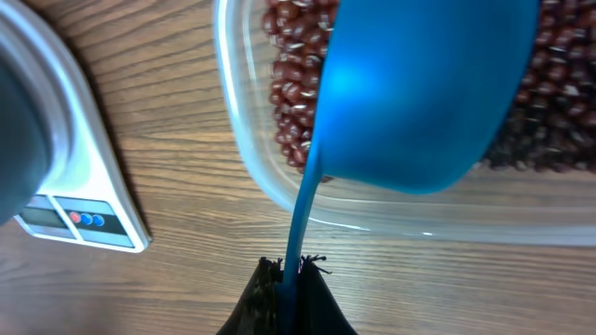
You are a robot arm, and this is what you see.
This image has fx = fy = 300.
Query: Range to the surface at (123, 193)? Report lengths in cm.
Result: About 24.6 centimetres
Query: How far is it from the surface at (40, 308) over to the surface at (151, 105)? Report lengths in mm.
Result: About 407 millimetres
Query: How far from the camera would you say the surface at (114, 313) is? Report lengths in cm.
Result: About 36.5 centimetres
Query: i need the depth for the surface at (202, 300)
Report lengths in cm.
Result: About 29.9 centimetres
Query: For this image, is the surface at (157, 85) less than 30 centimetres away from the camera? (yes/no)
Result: Yes
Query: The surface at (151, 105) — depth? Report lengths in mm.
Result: About 217 millimetres
